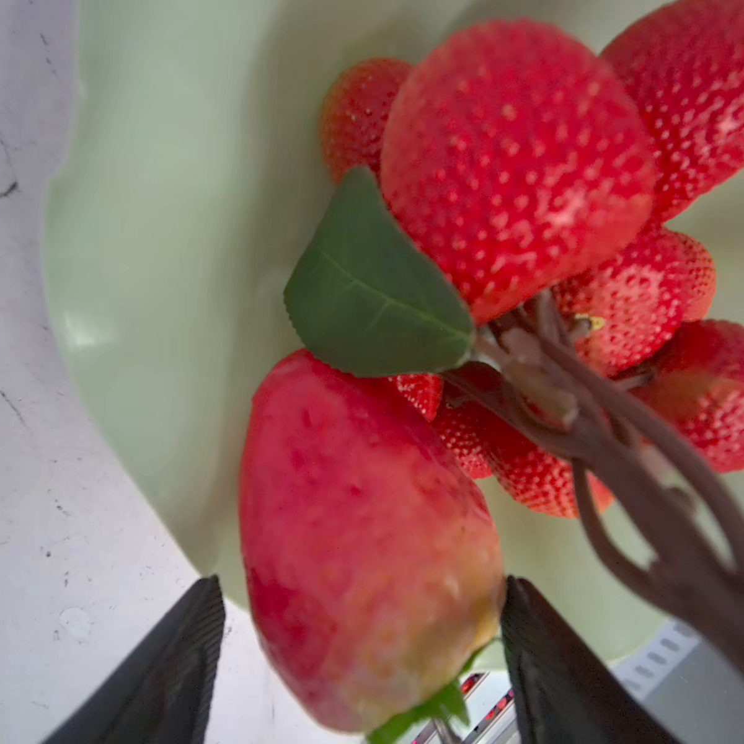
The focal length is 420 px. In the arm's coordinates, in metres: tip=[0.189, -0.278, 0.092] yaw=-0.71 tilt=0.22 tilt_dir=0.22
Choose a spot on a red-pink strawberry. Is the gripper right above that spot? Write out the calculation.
Red-pink strawberry: pixel (371, 549)
Spot straight below the gripper: (363, 609)
Offset right in the image ≈ 0.000 m
Offset up in the image ≈ 0.023 m
Image right, in the arm's axes = (cos(yaw), sin(yaw)) = (cos(-0.71), sin(-0.71)) = (0.758, -0.652)
Image up, in the arm's axes = (-sin(yaw), cos(yaw)) = (0.652, 0.758)
Move = offset right × image right + offset up × image up = 0.000 × (0.758, -0.652) + 0.023 × (0.652, 0.758) = (0.015, 0.017) m
Goal = tip + move = (0.189, -0.278) + (0.015, 0.017) = (0.204, -0.261) m
Length of the move = √(0.015² + 0.017²) = 0.023 m
Lined up (within 0.02 m)? 0.023 ≥ 0.02, so no
